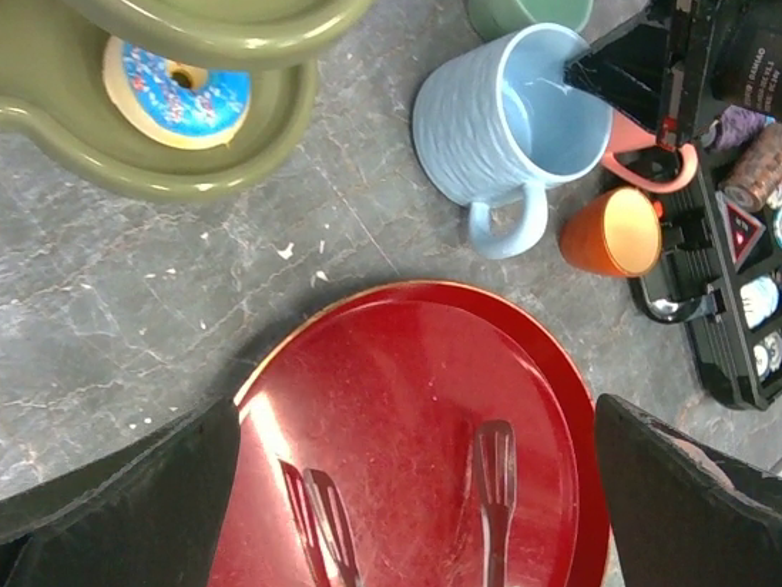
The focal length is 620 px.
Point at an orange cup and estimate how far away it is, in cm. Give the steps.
Pixel: (610, 242)
Edge pixels: (561, 232), (661, 232)
Apparent size = 661 − 561 = 100 px
Real size ≈ 7.3 cm
Depth = focal length × real size ÷ apparent size = 620 × 7.3 ÷ 100 = 45.3 cm
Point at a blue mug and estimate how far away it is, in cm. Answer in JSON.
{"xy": [472, 107], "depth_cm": 35.8}
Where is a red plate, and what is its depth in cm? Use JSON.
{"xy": [422, 358], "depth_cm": 39.7}
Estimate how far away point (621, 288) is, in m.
0.513
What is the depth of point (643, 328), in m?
0.526
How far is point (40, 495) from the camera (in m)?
0.089
